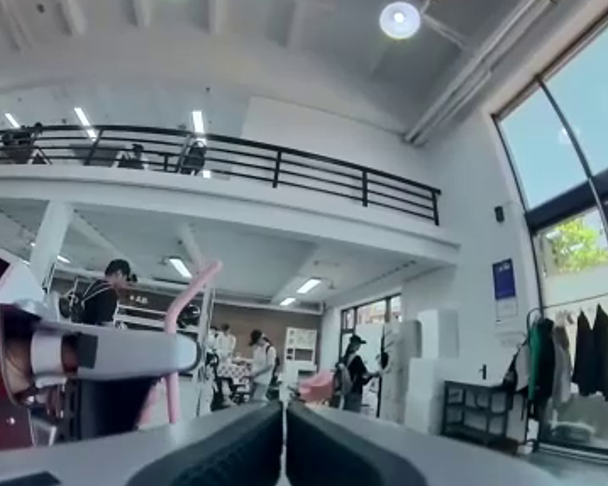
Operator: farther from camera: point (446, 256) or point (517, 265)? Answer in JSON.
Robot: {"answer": "point (446, 256)"}
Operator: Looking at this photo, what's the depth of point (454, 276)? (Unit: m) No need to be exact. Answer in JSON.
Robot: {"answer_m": 3.6}
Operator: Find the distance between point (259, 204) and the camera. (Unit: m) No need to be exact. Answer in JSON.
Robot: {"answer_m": 3.1}
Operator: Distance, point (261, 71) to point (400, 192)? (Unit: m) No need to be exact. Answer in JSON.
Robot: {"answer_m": 3.3}
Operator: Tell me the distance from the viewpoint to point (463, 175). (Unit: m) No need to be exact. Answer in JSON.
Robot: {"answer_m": 3.8}
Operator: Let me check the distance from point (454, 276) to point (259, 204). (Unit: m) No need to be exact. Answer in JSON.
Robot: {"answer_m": 3.0}
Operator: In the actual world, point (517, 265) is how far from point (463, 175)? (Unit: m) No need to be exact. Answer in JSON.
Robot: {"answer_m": 1.8}
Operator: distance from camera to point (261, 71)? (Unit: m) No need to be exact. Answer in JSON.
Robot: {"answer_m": 4.3}
